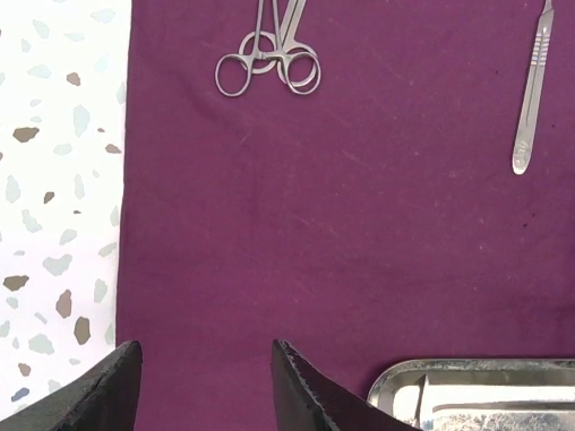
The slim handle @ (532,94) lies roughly 29.3 centimeters from the fingertips.
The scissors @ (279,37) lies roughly 23.9 centimeters from the fingertips.
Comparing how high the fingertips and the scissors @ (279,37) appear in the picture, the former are lower.
